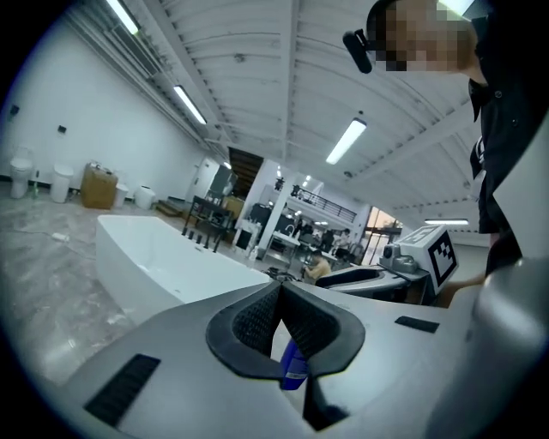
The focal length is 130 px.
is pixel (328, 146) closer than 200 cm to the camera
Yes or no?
No.
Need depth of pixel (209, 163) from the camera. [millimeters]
4671 mm.
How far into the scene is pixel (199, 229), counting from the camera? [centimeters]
339.9 cm.
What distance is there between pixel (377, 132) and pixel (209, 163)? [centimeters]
544.7 cm.
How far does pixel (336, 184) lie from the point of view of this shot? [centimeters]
362.2 cm.
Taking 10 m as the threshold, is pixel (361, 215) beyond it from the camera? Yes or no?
No.
